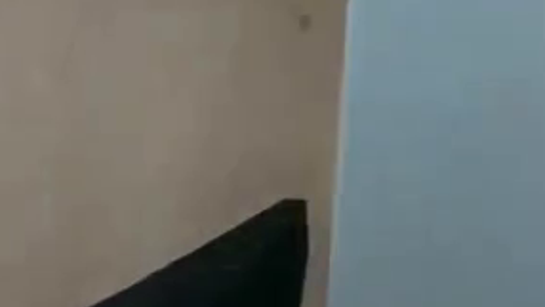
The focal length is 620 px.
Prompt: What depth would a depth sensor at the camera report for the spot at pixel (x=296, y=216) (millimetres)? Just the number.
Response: 99

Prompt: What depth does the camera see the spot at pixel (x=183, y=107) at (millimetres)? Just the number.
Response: 136

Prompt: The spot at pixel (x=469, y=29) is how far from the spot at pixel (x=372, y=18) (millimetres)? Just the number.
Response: 13

